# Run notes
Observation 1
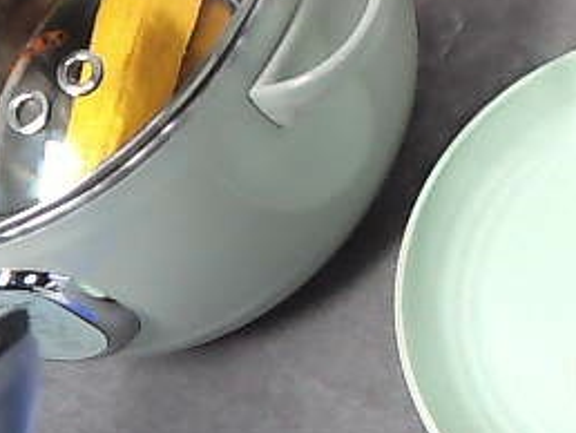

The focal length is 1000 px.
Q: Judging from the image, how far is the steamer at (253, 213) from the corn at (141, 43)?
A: Approx. 10.5 centimeters
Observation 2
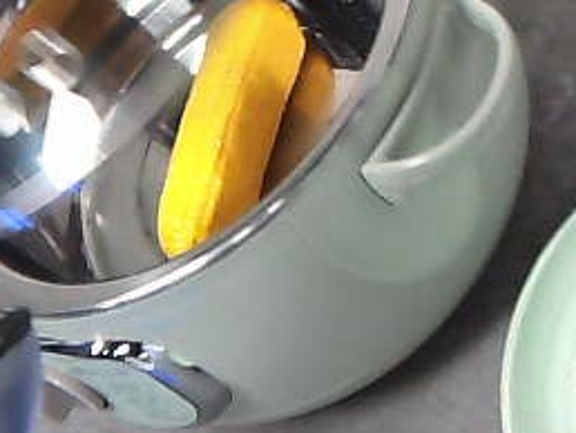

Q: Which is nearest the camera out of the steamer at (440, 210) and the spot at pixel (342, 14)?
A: The steamer at (440, 210)
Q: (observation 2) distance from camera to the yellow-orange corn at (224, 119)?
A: Approx. 41.3 centimeters
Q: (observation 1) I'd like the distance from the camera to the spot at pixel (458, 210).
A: Approx. 41.1 centimeters
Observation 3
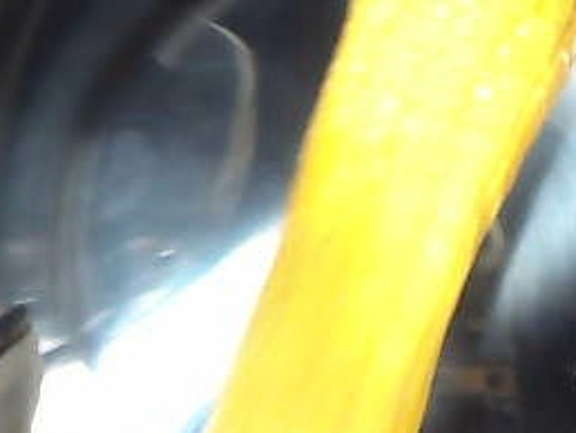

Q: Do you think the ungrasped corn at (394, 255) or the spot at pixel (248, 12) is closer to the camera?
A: The ungrasped corn at (394, 255)
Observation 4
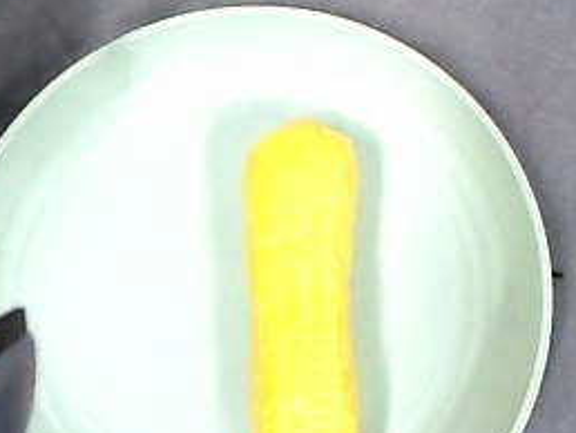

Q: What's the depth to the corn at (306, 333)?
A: Approx. 32.0 centimeters
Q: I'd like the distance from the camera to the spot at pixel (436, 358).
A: Approx. 35.1 centimeters
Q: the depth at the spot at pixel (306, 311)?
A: Approx. 32.1 centimeters
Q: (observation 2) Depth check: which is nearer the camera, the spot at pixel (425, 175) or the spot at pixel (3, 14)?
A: The spot at pixel (425, 175)
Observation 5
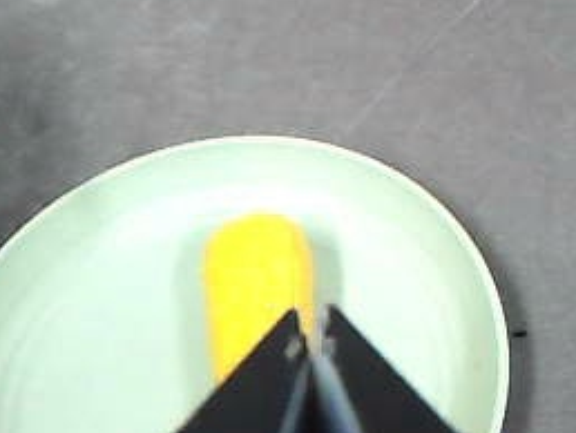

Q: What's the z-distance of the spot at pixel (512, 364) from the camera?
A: Approx. 36.0 centimeters
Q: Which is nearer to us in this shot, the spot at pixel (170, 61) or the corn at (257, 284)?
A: The corn at (257, 284)
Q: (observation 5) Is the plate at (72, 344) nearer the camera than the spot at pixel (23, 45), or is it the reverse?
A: The plate at (72, 344)
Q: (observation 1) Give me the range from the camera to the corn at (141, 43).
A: Approx. 43.1 centimeters
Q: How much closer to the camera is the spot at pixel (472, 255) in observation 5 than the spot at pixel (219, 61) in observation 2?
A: 7.0 centimeters
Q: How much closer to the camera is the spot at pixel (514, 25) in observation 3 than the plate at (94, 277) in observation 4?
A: 20.7 centimeters
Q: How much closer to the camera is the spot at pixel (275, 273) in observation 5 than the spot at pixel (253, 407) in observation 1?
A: 8.8 centimeters
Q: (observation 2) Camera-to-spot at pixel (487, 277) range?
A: Approx. 42.9 centimeters
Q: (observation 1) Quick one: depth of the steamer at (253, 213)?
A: Approx. 37.5 centimeters
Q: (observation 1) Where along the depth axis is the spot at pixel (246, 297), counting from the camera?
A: Approx. 40.5 centimeters
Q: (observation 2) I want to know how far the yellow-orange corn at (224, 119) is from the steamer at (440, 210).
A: Approx. 10.5 centimeters
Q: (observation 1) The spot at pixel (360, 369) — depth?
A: Approx. 42.1 centimeters
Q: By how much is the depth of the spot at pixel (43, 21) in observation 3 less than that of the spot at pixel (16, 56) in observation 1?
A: 28.3 centimeters
